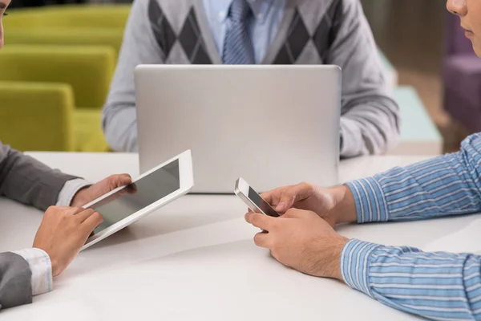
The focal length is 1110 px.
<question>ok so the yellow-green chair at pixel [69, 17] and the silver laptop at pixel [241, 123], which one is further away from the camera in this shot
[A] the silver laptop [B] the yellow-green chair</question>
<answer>B</answer>
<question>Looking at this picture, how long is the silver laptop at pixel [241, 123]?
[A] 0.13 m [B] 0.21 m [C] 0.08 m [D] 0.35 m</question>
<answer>D</answer>
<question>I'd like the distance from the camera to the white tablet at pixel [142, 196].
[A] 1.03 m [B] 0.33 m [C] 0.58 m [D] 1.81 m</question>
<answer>D</answer>
